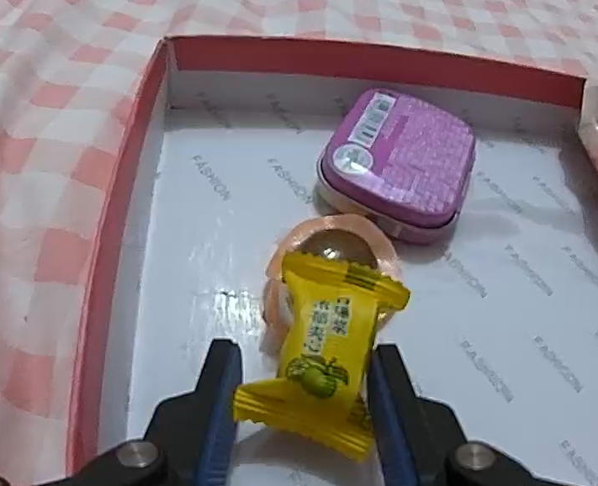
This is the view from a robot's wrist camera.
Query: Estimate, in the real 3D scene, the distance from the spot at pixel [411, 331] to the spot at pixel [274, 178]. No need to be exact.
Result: about 7 cm
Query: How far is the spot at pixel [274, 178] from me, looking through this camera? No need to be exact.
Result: about 17 cm
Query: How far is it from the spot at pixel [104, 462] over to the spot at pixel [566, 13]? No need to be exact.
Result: about 44 cm
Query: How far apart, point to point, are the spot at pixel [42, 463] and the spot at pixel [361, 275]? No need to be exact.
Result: about 9 cm
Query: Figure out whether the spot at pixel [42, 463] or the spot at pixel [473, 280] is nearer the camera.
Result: the spot at pixel [42, 463]
